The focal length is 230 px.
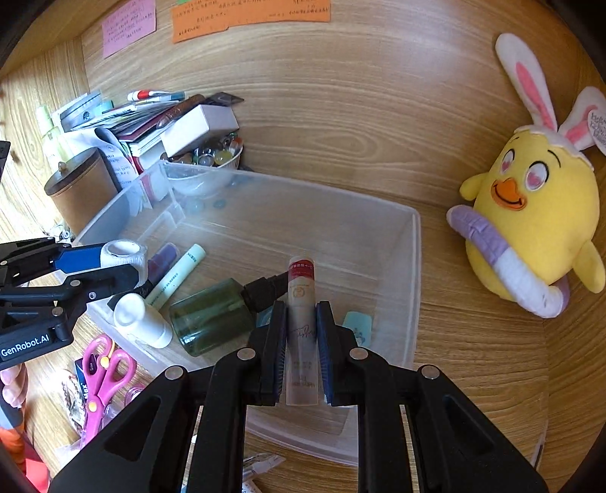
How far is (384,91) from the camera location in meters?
0.197

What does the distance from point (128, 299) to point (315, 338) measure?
128 mm

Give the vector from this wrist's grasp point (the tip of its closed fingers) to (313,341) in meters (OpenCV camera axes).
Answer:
(0.006, 0.006, -0.025)

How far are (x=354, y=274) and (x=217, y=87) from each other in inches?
11.09

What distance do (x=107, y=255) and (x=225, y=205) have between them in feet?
0.417

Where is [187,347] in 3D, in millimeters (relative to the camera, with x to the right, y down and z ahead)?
(-77, 66, 139)

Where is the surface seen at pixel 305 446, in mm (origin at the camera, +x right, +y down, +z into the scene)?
(3, 75, 67)

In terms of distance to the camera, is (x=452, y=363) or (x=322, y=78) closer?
(x=452, y=363)

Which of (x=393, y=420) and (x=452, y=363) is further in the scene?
(x=452, y=363)

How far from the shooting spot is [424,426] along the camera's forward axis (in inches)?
1.78

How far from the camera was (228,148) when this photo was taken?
0.838 feet

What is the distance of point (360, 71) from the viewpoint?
0.617ft

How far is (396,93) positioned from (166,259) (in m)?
0.291

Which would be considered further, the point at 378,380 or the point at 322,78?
the point at 322,78

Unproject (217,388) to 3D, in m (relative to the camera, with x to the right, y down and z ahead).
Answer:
(-0.024, 0.040, 0.057)

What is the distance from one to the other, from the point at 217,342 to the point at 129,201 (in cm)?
16.1

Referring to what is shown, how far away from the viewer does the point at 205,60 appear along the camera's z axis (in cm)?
20.7

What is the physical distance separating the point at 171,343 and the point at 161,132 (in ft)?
0.802

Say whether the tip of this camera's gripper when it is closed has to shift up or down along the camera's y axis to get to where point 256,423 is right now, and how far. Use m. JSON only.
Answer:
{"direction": "down", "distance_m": 0.031}

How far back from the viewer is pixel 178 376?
0.061 meters

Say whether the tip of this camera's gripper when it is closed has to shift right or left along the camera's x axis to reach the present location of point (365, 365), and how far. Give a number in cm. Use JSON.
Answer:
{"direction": "right", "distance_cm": 2.1}

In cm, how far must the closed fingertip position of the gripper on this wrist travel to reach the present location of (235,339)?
6.6

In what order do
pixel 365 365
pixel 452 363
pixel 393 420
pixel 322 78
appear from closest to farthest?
pixel 393 420 < pixel 365 365 < pixel 452 363 < pixel 322 78

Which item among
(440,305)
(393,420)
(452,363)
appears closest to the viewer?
(393,420)

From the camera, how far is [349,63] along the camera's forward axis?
0.605 ft

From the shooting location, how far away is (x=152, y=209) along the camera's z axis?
0.219m

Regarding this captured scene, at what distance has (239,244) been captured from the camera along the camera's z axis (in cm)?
23.1
